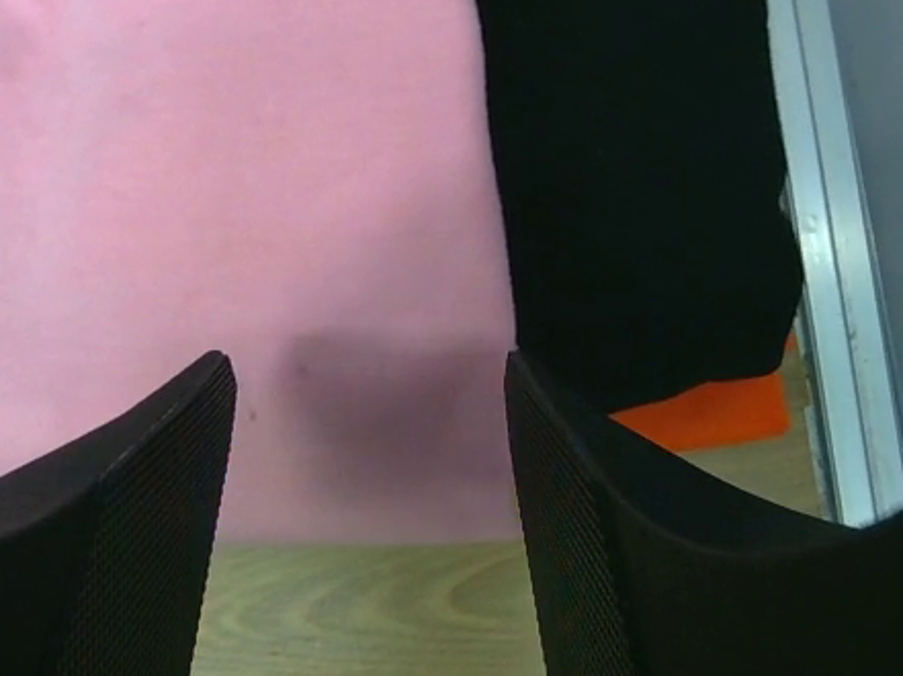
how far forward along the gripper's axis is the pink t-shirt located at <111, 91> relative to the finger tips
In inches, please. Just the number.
3.2

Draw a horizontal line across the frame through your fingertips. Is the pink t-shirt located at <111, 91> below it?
no

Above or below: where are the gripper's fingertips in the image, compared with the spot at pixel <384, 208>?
below

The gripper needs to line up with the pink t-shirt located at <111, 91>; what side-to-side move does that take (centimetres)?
6.5 left

